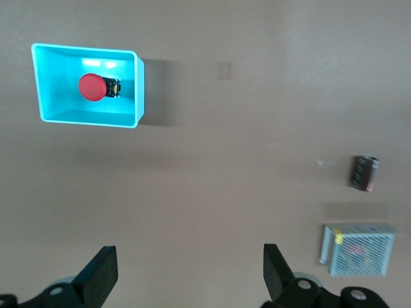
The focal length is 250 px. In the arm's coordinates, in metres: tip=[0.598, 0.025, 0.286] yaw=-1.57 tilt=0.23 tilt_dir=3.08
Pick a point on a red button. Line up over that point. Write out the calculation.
Red button: at (92, 87)
Where the gripper would land: (203, 139)
Gap right in the picture ≈ -0.153 m
Gap up in the picture ≈ 0.097 m
Picture right, in the arm's axes = (cos(yaw), sin(yaw)) = (cos(-1.57), sin(-1.57)) = (0.001, -1.000)
Picture up, in the arm's axes = (-sin(yaw), cos(yaw)) = (1.000, 0.001)
Move = gap right × picture right + gap up × picture up = -0.153 × (0.001, -1.000) + 0.097 × (1.000, 0.001) = (0.097, 0.153) m
Target = tip + move = (0.598, 0.025) + (0.097, 0.153) = (0.695, 0.178) m
Distance to move = √(0.097² + 0.153²) = 0.181 m
Already lined up (within 0.02 m)? 0.181 ≥ 0.02, so no
